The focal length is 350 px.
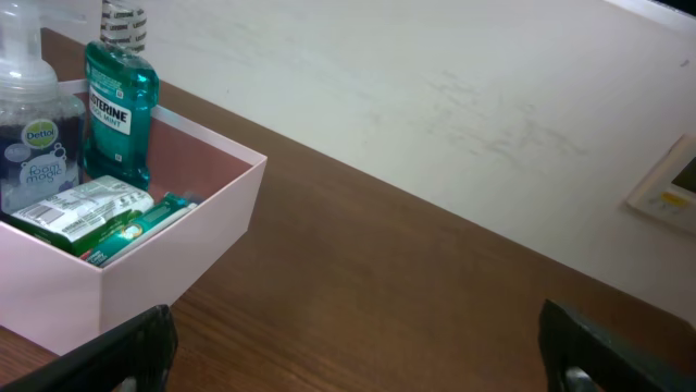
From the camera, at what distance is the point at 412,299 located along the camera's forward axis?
387mm

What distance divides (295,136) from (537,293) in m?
0.464

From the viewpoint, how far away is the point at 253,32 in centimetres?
58.6

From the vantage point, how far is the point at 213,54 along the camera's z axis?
2.027 feet

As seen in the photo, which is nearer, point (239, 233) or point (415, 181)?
point (239, 233)

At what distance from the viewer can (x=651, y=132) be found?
507 millimetres

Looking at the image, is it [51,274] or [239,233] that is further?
[239,233]

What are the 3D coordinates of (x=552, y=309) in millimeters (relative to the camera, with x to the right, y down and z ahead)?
(53, 29, 89)

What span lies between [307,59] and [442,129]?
0.821 feet

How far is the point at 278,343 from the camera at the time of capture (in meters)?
0.281

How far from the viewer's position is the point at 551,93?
0.517 metres

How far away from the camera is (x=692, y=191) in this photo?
51.8cm

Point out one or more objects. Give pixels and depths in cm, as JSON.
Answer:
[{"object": "wall plate", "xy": [666, 185], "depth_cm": 52.4}]

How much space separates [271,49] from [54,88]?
382 millimetres

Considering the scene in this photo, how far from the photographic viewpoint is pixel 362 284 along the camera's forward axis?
38.0 centimetres

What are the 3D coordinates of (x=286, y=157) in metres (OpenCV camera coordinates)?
(-0.094, -0.061, 0.572)

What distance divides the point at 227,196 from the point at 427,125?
393 millimetres
